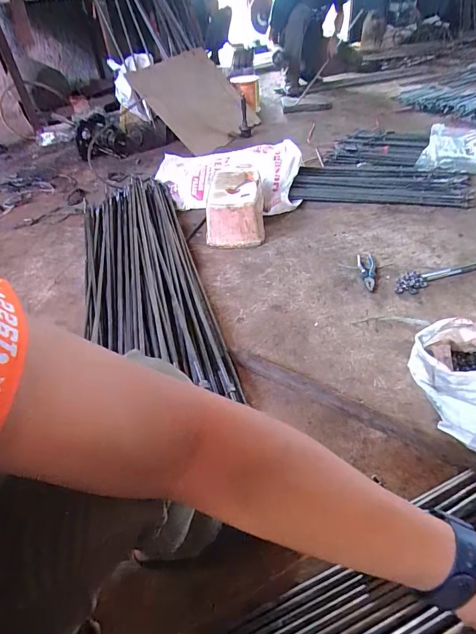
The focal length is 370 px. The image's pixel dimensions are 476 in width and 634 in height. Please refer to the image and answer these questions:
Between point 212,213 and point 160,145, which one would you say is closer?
point 212,213

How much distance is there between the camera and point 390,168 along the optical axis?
5.156 ft

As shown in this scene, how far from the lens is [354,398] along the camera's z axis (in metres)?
0.829

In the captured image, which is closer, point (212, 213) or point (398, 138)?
point (212, 213)

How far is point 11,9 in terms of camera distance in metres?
2.090

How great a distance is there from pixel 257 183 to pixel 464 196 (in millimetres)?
792

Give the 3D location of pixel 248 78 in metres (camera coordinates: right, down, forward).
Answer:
(0.067, -1.542, 2.411)

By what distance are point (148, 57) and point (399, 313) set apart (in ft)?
7.569

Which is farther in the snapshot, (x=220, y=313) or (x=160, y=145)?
(x=160, y=145)

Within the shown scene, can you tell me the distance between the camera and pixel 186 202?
1.571 metres

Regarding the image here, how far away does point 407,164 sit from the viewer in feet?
5.169

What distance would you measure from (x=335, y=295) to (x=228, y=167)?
32.14 inches

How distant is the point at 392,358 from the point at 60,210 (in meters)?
1.471

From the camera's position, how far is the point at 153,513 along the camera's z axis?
0.317 meters

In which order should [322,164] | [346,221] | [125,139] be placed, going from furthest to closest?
[125,139], [322,164], [346,221]

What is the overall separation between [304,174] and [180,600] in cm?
143.6

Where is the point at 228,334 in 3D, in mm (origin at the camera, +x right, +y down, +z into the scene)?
(-27, 48, 1050)

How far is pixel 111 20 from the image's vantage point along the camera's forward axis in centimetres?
224.9

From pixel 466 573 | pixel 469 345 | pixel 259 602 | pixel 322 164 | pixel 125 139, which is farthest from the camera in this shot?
pixel 125 139

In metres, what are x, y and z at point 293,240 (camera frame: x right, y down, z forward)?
(0.195, -0.268, 1.318)

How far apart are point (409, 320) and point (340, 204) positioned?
67.3 centimetres

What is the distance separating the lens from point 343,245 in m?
1.282

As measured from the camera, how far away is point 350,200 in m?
1.486
